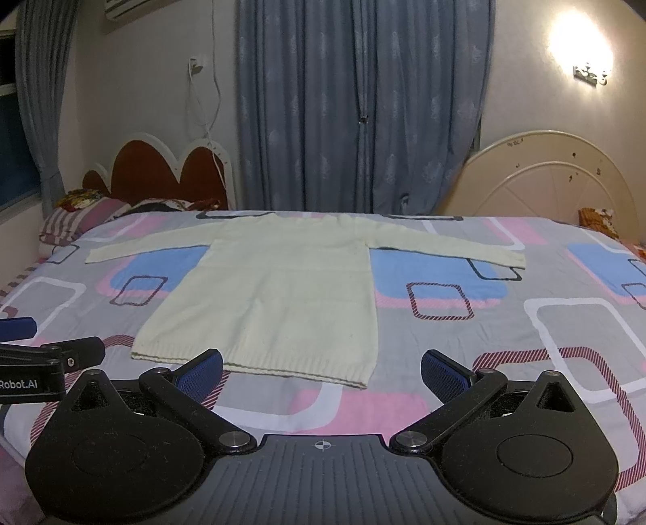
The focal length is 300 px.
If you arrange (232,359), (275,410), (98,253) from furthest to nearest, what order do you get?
(98,253)
(232,359)
(275,410)

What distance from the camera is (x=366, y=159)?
4.861ft

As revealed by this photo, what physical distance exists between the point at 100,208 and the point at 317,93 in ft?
4.603

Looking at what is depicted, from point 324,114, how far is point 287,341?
4.525 feet

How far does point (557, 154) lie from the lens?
1277 millimetres

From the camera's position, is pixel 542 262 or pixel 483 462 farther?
pixel 542 262

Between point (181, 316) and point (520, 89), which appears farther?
point (520, 89)

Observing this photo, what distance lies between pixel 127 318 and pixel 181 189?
1503 millimetres

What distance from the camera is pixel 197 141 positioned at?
1.564m

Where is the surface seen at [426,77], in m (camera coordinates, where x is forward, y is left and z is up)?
(1.217, -0.529, 1.030)

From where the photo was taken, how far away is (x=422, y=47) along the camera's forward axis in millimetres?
1130

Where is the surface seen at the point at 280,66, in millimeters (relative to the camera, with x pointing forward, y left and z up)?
(1257, 220, 1099)

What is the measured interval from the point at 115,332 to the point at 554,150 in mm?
2101

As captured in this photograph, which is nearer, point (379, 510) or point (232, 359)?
point (379, 510)

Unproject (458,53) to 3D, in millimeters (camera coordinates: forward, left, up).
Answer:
(1077, -676, 1135)

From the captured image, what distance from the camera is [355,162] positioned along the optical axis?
1.526 m

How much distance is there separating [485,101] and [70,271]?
1914 mm

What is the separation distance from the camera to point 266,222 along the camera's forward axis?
0.772m

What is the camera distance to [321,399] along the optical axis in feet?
1.013

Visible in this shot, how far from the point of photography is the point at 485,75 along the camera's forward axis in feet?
3.621

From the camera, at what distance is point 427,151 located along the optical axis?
4.527ft

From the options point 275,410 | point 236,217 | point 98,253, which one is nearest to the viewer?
point 275,410

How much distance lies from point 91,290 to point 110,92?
6.363ft
